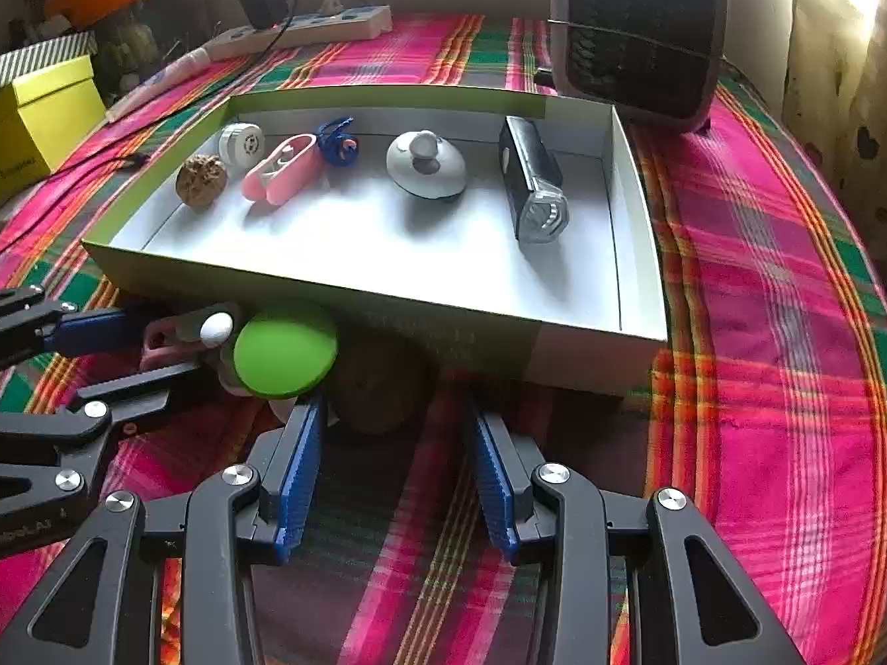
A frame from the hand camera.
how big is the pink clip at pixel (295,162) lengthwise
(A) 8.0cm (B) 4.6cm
(B)
